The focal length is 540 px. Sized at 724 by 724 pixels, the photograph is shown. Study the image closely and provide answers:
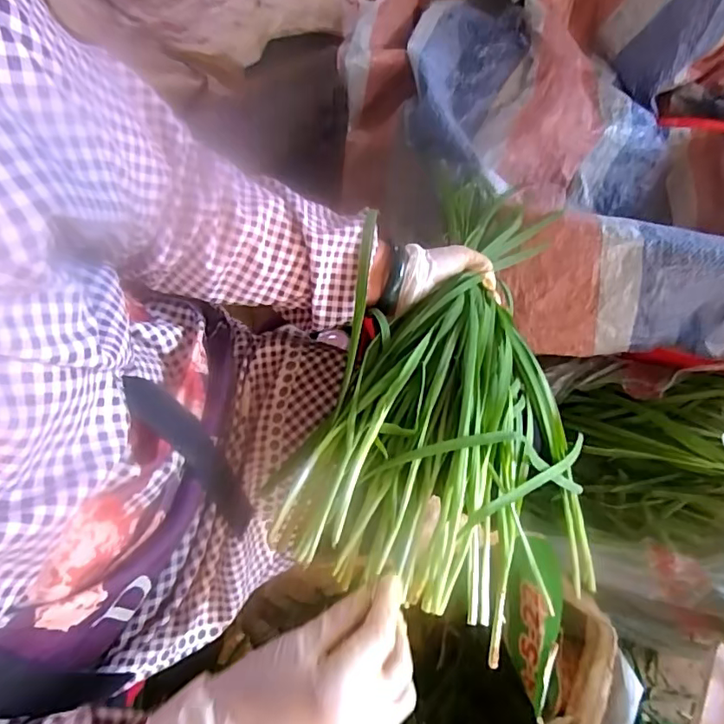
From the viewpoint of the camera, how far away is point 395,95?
70.6 centimetres

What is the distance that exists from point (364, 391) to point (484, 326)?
0.131 metres

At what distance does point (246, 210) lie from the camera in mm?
419

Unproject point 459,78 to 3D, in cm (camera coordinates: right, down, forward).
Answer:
(12.4, -36.2, 68.9)

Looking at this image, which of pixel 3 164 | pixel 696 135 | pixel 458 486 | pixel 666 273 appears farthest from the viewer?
pixel 696 135

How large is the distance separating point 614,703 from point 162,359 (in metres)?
0.668

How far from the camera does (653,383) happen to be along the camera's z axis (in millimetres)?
642

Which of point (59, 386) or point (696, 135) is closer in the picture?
point (59, 386)

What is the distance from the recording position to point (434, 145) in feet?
2.192

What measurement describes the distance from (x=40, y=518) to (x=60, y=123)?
169 millimetres

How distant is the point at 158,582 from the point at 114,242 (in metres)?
0.249

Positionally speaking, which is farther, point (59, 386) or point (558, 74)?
point (558, 74)

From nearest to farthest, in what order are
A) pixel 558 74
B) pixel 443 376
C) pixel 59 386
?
pixel 59 386
pixel 443 376
pixel 558 74

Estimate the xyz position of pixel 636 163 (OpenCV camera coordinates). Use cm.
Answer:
(36.2, -26.1, 71.0)

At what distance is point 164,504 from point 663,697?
856 millimetres

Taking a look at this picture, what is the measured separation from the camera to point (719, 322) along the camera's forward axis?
607mm

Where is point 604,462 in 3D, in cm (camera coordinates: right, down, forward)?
(30.3, 12.5, 67.2)

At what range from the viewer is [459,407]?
1.405ft

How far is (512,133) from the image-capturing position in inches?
26.84

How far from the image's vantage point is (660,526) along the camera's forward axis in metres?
0.640

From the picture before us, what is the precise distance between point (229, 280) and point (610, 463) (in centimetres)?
51.2

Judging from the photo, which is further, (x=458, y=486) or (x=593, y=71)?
(x=593, y=71)

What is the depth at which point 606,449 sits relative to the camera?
658 millimetres
